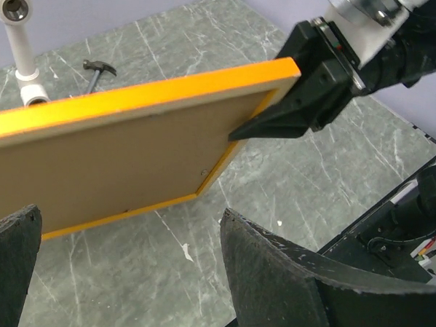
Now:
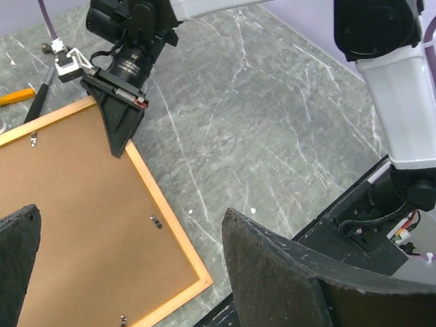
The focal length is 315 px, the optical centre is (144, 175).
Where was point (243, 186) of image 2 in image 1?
[270, 200]
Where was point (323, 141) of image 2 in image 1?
[346, 162]
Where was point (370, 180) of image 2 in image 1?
[393, 200]
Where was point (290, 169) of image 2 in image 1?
[315, 186]
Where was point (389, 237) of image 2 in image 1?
[412, 255]
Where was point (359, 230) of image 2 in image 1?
[383, 247]
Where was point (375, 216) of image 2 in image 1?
[398, 235]
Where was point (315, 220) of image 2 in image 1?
[339, 235]
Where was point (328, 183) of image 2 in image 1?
[352, 201]
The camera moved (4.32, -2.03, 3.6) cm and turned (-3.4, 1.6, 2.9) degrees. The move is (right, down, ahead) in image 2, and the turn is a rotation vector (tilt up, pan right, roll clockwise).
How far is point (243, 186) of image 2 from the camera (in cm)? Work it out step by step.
Same point in image 1: (270, 200)
Lens distortion: small
With the camera's turn undone = (270, 200) rotated by (3.4, -1.6, -2.9) degrees = (260, 175)
Parallax in x = 260 − 243 = 17 px
Pixels from centre = 260 − 144 = 116 px
Depth = (focal length × move right − pixels from centre × move ahead) ÷ parallax = (315 × 4.32 − 116 × 3.6) ÷ 17 = (1360.8 − 417.6) ÷ 17 = 943.2 ÷ 17 = 55.5 cm
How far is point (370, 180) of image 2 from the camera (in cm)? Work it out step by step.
Same point in image 1: (393, 200)
Lens distortion: too large to triangulate
Depth by eye ≈ 56.1 cm
